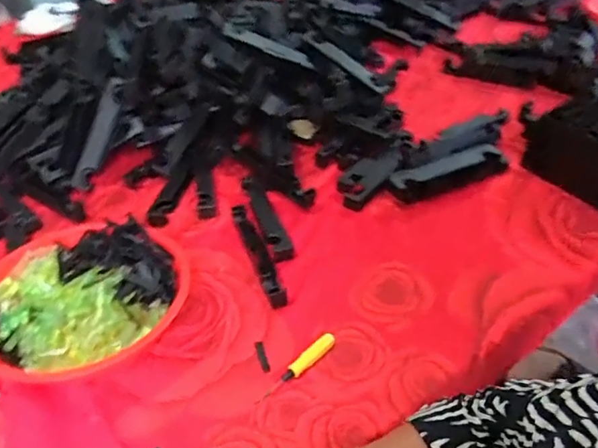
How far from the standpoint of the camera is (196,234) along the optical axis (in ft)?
2.600

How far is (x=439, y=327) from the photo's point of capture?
0.633 m

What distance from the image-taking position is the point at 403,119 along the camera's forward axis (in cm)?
102.0

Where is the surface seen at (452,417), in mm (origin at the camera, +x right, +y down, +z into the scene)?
(133, 168, 443)

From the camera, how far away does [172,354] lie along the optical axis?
1.967 feet

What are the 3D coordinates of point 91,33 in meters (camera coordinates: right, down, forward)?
(-0.374, -0.342, 0.933)

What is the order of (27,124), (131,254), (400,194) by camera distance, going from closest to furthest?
1. (131,254)
2. (400,194)
3. (27,124)

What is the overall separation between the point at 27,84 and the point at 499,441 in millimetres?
1038

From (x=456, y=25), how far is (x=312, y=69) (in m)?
0.534

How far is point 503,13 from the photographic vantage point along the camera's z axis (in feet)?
4.496

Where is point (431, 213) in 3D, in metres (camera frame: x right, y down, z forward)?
(0.200, -0.015, 0.789)

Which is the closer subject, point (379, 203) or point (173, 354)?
point (173, 354)

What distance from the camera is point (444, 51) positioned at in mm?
1232

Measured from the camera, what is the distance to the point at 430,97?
3.546 feet

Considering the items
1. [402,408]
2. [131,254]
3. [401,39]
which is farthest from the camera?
[401,39]

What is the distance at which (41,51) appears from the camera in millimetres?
968

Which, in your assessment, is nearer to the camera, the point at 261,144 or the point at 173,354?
the point at 173,354

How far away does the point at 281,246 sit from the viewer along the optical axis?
0.737m

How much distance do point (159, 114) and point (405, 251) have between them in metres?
0.501

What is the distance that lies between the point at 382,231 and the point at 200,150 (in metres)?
0.383

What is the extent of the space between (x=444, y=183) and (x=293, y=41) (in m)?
0.419

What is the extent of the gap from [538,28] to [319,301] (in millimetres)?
1029

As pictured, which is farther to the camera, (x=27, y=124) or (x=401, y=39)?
(x=401, y=39)
